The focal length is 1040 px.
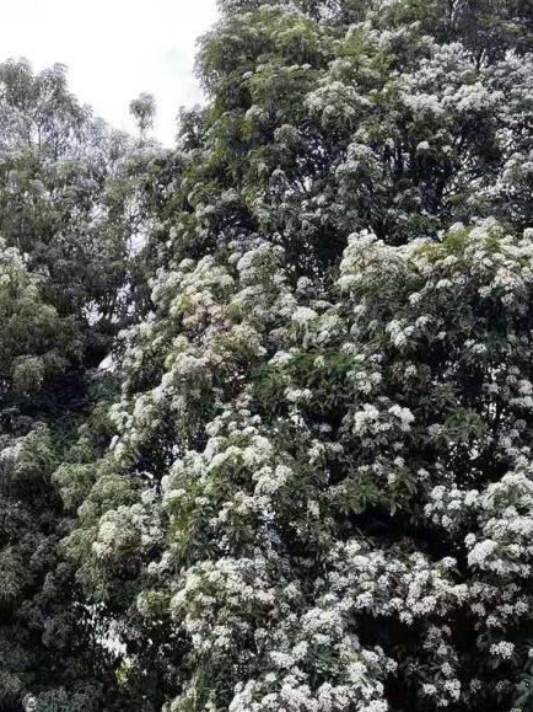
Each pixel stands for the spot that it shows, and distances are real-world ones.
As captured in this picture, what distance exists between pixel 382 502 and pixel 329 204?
4053mm

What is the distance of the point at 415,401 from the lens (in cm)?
1045

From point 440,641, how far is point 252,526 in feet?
6.74

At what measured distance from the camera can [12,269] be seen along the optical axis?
1274 cm

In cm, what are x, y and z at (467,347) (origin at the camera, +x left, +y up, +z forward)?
(-203, 8, 1053)

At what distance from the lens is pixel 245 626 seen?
872 cm

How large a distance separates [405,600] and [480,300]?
3232mm

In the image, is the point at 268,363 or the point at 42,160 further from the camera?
the point at 42,160

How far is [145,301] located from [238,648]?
6.60 metres

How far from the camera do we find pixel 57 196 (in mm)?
15198

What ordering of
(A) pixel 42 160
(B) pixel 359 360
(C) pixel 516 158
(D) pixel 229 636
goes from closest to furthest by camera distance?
(D) pixel 229 636
(B) pixel 359 360
(C) pixel 516 158
(A) pixel 42 160

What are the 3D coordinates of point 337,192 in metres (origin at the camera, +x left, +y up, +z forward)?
(-0.81, 1.85, 12.17)

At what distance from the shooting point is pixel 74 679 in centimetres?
1211

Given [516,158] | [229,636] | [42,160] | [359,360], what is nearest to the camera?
[229,636]

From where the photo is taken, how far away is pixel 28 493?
42.2 feet

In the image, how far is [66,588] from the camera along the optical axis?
1214 centimetres

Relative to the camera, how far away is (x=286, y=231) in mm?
12443

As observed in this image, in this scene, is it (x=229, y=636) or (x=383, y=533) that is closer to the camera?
(x=229, y=636)

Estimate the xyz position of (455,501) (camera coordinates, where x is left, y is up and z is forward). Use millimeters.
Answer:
(-1730, -1327, 9408)

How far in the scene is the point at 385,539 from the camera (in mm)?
10204

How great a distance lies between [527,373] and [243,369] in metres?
2.97

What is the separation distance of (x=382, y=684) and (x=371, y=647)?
0.64m
